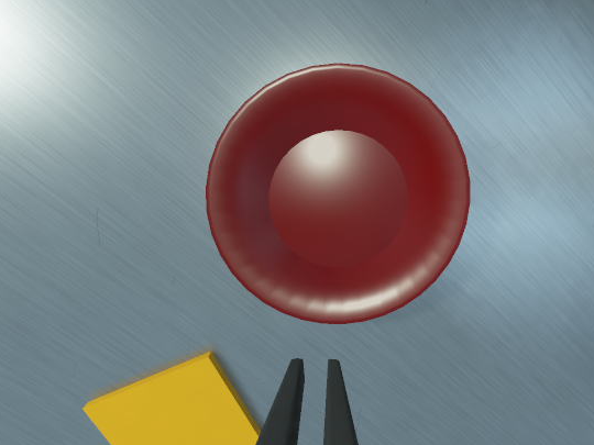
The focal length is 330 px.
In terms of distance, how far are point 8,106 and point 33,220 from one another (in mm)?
72

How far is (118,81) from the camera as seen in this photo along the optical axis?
0.715ft

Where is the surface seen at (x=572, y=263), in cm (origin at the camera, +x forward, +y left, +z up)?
(22.7, -20.7, -3.0)

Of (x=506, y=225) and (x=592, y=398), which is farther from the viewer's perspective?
(x=592, y=398)

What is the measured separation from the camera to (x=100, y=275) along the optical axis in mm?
252

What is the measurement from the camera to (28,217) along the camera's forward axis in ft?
0.80

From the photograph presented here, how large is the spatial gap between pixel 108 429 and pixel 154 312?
4.17 inches

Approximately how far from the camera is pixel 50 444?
0.961 feet

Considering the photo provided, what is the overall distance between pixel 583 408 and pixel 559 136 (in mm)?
234

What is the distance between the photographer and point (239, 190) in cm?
21.8

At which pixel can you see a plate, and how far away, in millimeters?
(338,193), 222 millimeters

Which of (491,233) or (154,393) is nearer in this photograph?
(491,233)

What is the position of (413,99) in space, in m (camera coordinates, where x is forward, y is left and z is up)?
(0.191, -0.069, 0.073)

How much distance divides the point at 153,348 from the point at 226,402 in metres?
0.07

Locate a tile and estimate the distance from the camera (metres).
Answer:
(178, 426), 0.274 metres

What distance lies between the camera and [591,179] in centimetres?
21.1

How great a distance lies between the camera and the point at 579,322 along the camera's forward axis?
23.9cm

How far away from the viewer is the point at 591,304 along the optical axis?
235 millimetres
